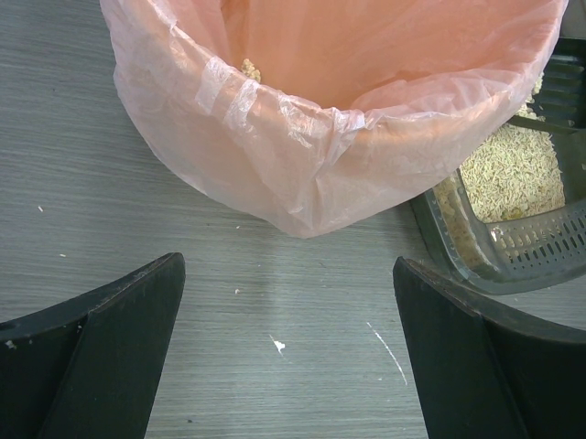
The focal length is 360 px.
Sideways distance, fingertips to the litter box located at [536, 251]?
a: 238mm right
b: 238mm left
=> a
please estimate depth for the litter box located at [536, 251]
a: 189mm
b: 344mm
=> b
